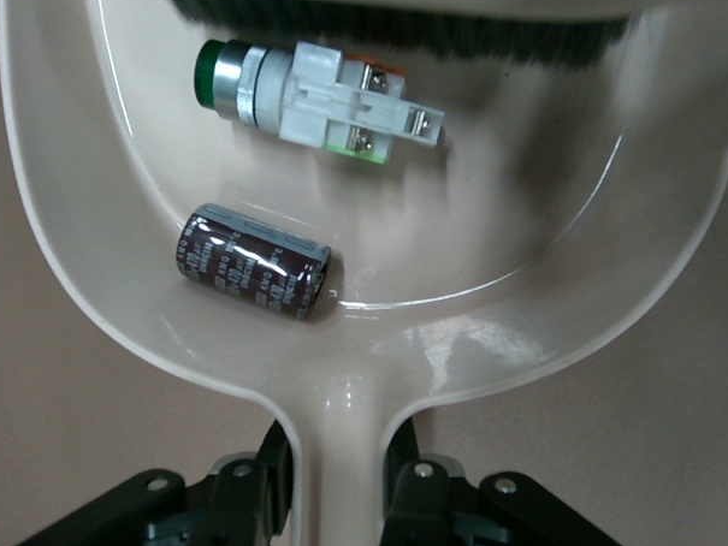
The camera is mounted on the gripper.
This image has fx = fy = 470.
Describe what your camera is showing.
My gripper is at the handle of a scoop-shaped pan that holds a couple of electronic parts, with a row of bristles along the top of the view.

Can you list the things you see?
I see a dustpan, a brush with dark bristles, a push-button switch, a capacitor and my gripper's two black fingers.

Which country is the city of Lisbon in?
Lisbon is in Portugal.

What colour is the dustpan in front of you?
The dustpan is a pale cream or off-white colour.

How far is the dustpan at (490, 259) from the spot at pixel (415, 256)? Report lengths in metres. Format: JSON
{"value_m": 0.031}

